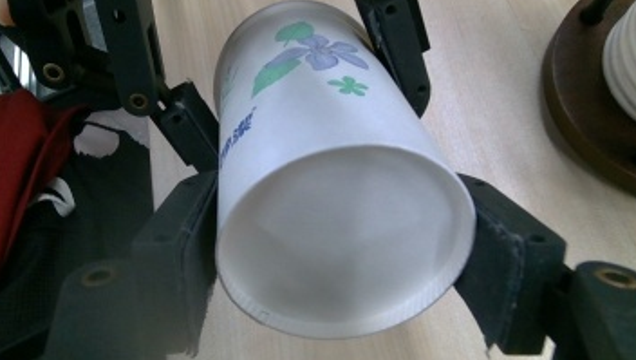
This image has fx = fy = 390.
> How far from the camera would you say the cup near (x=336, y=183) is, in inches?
2.5
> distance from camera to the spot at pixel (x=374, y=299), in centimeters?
7.7
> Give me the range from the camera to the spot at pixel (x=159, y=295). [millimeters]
59
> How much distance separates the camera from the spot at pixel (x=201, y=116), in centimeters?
11.7
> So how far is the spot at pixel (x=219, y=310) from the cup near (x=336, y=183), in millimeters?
125
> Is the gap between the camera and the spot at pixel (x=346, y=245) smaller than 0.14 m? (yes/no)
Yes
